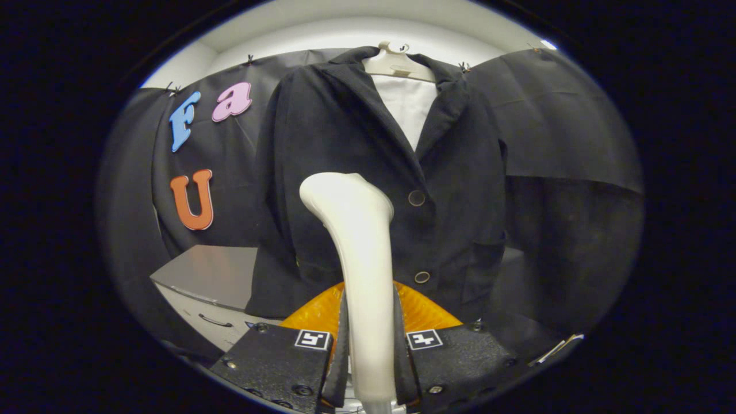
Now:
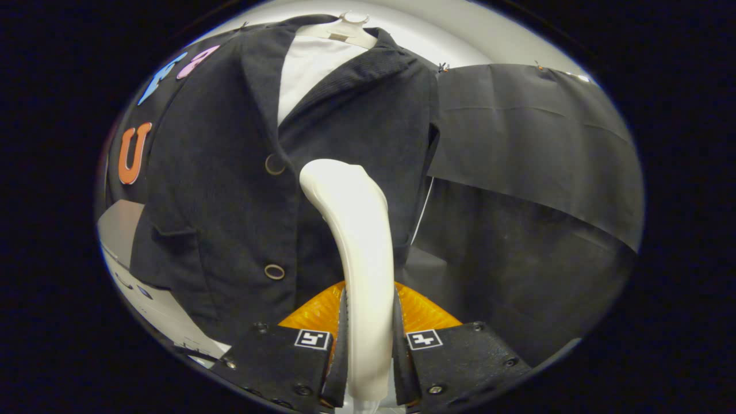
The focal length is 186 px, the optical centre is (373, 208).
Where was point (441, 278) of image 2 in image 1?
[520, 267]
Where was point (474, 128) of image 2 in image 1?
[518, 123]
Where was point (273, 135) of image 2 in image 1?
[420, 174]
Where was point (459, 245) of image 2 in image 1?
[533, 233]
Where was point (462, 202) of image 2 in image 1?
[528, 193]
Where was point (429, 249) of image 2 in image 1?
[509, 242]
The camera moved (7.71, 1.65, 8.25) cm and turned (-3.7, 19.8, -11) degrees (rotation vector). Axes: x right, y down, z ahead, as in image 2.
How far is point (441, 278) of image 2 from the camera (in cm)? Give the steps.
Match in image 1: (520, 267)
Lens distortion: too large to triangulate
Estimated depth ≈ 72.6 cm
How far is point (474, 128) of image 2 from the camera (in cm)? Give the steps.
Match in image 1: (518, 123)
Lens distortion: too large to triangulate
Estimated depth ≈ 55.7 cm
